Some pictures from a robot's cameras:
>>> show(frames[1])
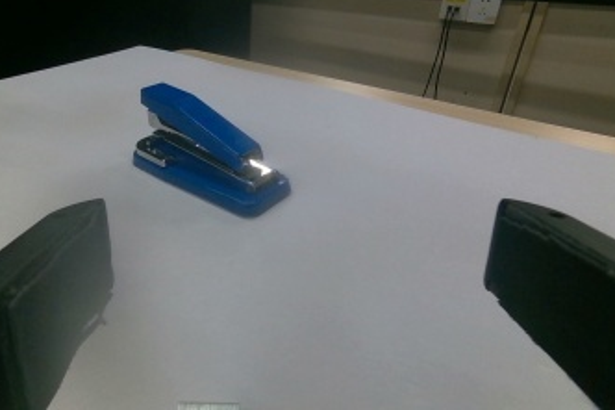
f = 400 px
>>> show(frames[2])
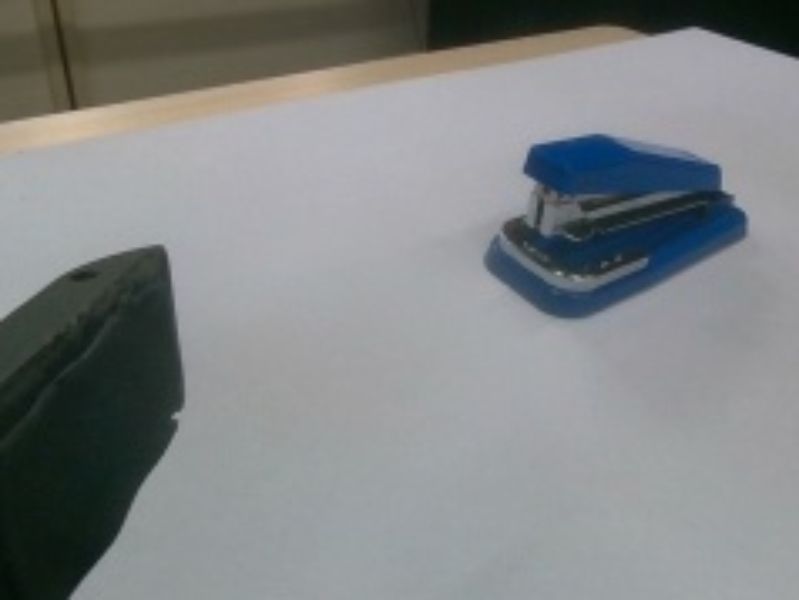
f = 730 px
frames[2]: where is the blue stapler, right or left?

right

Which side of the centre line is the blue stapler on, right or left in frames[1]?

left

